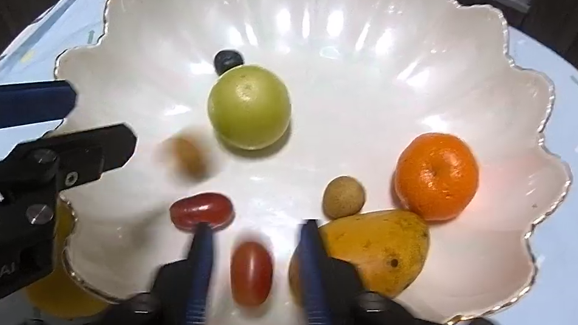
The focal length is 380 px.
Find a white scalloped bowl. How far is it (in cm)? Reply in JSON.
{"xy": [379, 62], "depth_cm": 25.6}
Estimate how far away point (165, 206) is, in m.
0.204
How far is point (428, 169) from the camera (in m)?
0.174
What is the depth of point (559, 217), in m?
0.188
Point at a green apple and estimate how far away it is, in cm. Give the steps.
Pixel: (248, 106)
Endpoints: (249, 65), (249, 149)
Apparent size = 149 - 65 = 84 px
Physical size ≈ 4.7 cm
Depth = focal length · physical size / apparent size = 380 · 4.7 / 84 = 21.3 cm
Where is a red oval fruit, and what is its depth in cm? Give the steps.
Pixel: (207, 207)
Endpoints: (169, 213), (233, 209)
Apparent size = √((233 - 169)² + (213 - 209)²) = 64 px
Physical size ≈ 3.4 cm
Depth = focal length · physical size / apparent size = 380 · 3.4 / 64 = 20.2 cm
